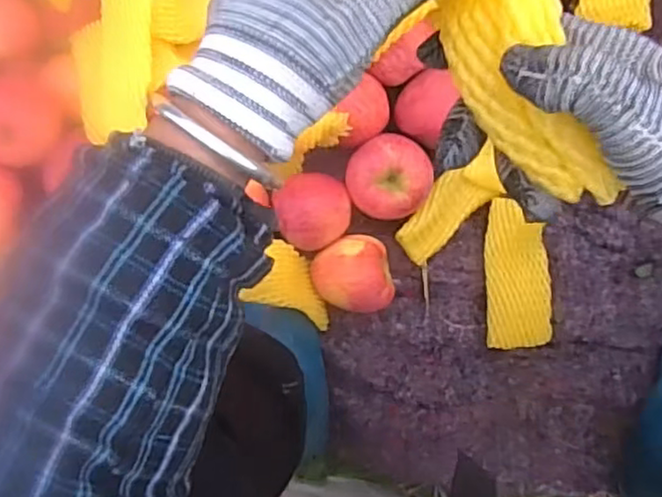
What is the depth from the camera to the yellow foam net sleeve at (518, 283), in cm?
67.3
